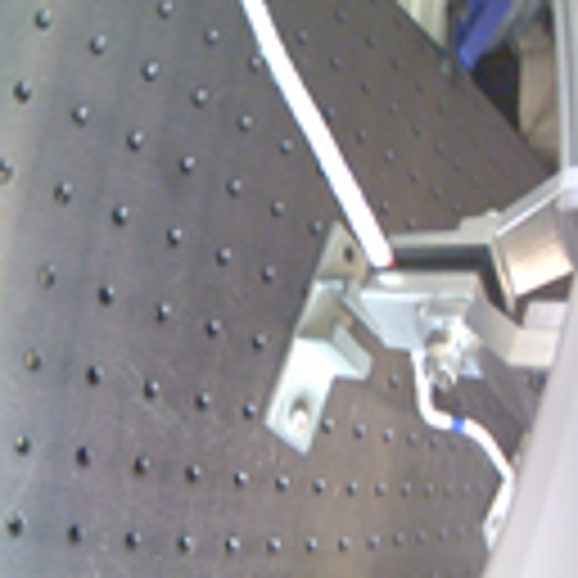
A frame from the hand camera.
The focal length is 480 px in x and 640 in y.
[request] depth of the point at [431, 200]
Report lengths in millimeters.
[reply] About 307 mm
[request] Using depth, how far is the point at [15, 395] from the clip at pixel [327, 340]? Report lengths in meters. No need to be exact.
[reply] About 0.13 m
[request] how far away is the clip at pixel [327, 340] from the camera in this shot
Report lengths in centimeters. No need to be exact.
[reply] About 22 cm
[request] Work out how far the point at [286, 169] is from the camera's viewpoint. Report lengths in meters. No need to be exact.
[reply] About 0.24 m
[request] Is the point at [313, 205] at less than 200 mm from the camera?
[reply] No
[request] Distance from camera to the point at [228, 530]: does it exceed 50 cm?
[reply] No
